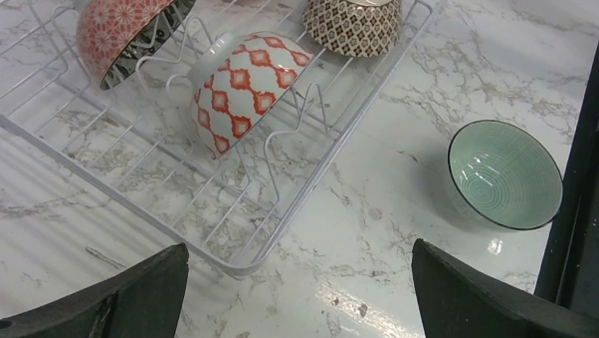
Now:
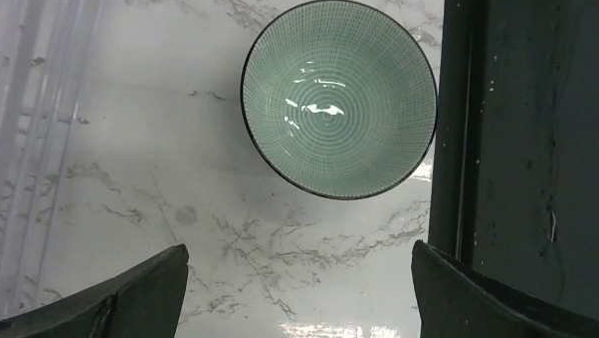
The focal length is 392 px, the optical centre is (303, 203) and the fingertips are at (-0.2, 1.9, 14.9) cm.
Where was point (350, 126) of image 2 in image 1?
[496, 201]
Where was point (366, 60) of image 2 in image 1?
[517, 165]
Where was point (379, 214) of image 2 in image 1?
[499, 268]
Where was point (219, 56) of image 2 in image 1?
[421, 139]
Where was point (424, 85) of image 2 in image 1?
[555, 186]
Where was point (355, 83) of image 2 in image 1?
[505, 177]
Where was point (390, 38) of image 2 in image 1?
[537, 156]
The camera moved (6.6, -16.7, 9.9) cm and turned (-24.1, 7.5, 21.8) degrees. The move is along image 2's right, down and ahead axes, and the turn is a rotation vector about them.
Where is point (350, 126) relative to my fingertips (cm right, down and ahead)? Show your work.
Match in image 1: (496, 201)
Lens distortion: small
Without the rotation = (496, 201) rotated by (24.1, -7.5, -21.8) degrees = (409, -37)
Disparity in y = -37 − 126 = -163 px
Pixels from centre = -37 − 203 = -240 px
Depth = (focal length × move down − pixels from centre × move ahead) ÷ disparity = (392 × (-16.7) − (-240) × 9.9) ÷ (-163) = (-6546.4 − (-2376)) ÷ (-163) = -4170.4 ÷ (-163) = 25.6 cm
Right of the camera = (x − centre x) × depth ÷ focal length = (350 − 303) × 25.6 ÷ 392 = 3.1 cm
Down from the camera = (y − centre y) × depth ÷ focal length = (126 − 203) × 25.6 ÷ 392 = -5.0 cm
From the fingertips = (right, down, depth) − fingertips = (3.1, -5.0, 25.6) − (-0.2, 1.9, 14.9) = (3.3, -6.9, 10.7) cm
Between the fingers? no
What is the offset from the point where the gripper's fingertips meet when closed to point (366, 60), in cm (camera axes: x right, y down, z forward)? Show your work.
Match in image 1: (517, 165)
Lens distortion: small
Without the rotation = (517, 165) rotated by (24.1, -7.5, -21.8) degrees = (422, -90)
Disparity in y = -90 − 60 = -150 px
Pixels from centre = -90 − 203 = -293 px
Depth = (focal length × move down − pixels from centre × move ahead) ÷ disparity = (392 × (-16.7) − (-293) × 9.9) ÷ (-150) = (-6546.4 − (-2900.7)) ÷ (-150) = -3645.7 ÷ (-150) = 24.3 cm
Right of the camera = (x − centre x) × depth ÷ focal length = (366 − 303) × 24.3 ÷ 392 = 3.9 cm
Down from the camera = (y − centre y) × depth ÷ focal length = (60 − 203) × 24.3 ÷ 392 = -8.9 cm
From the fingertips = (right, down, depth) − fingertips = (3.9, -8.9, 24.3) − (-0.2, 1.9, 14.9) = (4.1, -10.8, 9.4) cm
Between the fingers? no
